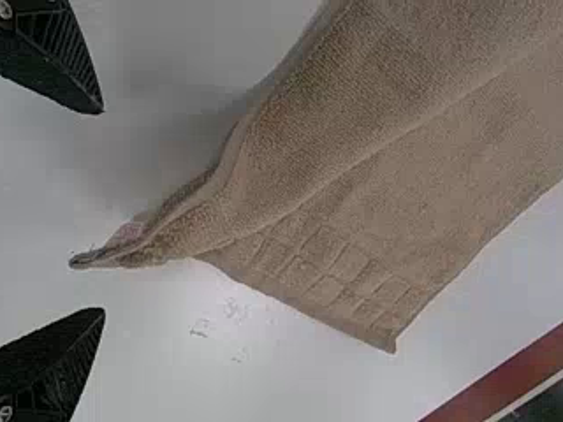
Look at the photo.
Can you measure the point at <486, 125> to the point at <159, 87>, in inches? That's roughly 8.7 in.
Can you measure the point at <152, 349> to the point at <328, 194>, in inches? That's roughly 7.0 in.
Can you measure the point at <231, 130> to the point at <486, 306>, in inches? That's roughly 12.3 in.
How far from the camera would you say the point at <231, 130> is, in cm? Roughly 22.3 cm from the viewpoint.
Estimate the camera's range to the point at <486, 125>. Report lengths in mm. The depth is 275 mm.
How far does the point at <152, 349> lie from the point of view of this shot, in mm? Maybe 289 mm.
